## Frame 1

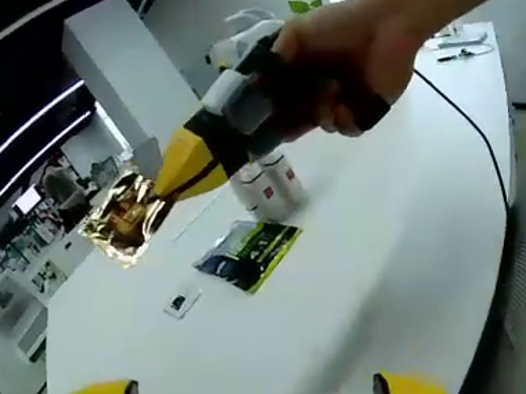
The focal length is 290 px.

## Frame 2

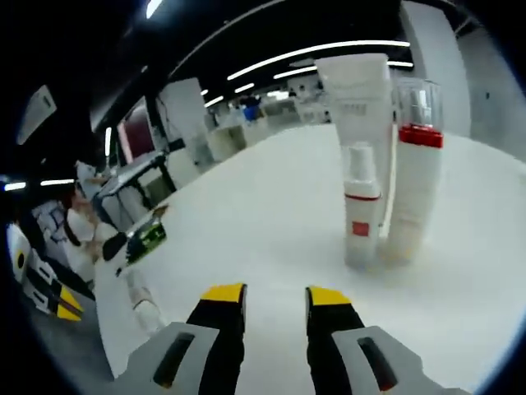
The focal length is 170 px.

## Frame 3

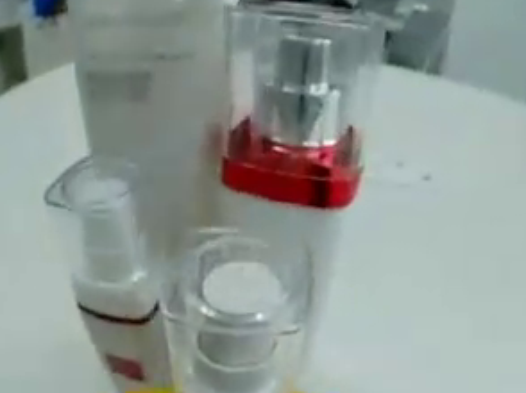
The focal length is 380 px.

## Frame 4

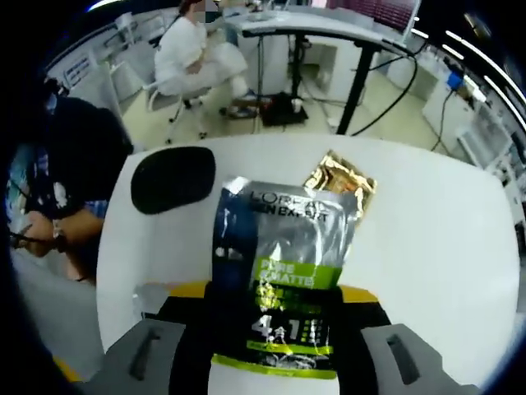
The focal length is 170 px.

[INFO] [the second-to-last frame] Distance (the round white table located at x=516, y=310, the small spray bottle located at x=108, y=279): 26.3 centimeters
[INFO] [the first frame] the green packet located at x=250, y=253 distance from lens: 40.0 centimeters
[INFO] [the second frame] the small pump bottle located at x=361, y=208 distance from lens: 11.8 centimeters
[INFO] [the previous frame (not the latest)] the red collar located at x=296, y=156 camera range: 9.4 centimeters
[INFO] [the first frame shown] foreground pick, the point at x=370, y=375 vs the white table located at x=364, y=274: the point at x=370, y=375
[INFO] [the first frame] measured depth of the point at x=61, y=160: 468.4 centimeters
